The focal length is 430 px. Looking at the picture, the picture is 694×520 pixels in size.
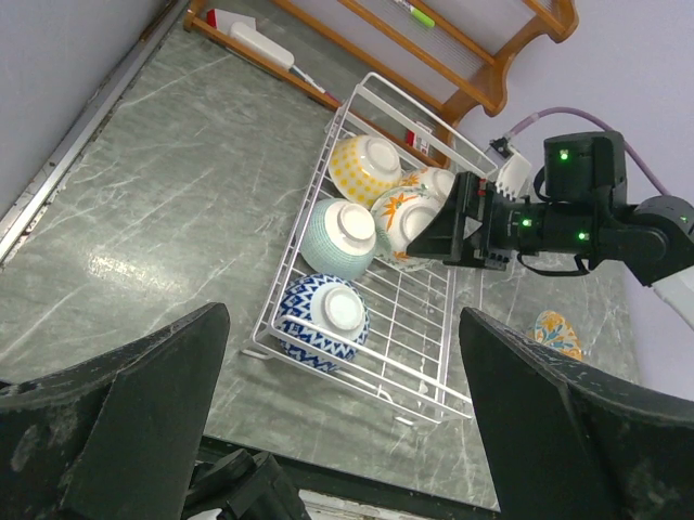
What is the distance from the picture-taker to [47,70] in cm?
38.5

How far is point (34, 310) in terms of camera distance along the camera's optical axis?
1.313 ft

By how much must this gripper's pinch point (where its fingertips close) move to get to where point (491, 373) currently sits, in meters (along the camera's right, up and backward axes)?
(0.039, -0.012, 0.031)

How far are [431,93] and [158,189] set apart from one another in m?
0.598

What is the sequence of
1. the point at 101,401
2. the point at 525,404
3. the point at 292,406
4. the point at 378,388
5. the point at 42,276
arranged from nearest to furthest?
the point at 101,401 → the point at 525,404 → the point at 42,276 → the point at 292,406 → the point at 378,388

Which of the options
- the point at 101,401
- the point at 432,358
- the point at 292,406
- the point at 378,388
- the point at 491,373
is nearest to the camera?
the point at 101,401

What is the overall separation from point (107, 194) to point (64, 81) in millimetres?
120

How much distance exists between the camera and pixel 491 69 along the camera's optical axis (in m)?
0.758

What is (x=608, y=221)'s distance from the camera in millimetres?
408

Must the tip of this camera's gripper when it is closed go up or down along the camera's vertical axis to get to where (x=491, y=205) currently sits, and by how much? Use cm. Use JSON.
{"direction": "up", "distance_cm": 8.5}

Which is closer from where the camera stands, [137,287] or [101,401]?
[101,401]

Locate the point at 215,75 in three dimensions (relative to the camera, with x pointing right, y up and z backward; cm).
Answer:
(-19.3, 27.7, -62.2)

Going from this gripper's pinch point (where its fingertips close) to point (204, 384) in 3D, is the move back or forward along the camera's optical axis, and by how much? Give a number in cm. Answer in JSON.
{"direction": "back", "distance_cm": 2.5}

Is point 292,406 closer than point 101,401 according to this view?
No

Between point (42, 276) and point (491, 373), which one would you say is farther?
point (42, 276)

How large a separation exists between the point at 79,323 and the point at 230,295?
0.514 feet

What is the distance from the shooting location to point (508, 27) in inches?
28.46

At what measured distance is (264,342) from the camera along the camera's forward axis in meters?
0.497

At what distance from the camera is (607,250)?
1.351 feet

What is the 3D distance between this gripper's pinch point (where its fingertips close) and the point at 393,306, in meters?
0.487

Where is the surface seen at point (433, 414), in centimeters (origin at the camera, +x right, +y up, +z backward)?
(12.2, -21.2, -59.1)

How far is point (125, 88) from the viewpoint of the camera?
1.793ft

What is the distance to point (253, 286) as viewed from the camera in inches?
20.73

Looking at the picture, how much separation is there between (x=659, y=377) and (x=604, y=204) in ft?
2.462

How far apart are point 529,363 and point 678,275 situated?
38.7cm

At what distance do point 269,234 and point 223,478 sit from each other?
32.2 cm

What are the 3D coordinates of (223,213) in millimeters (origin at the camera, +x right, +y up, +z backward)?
(-156, 63, -543)
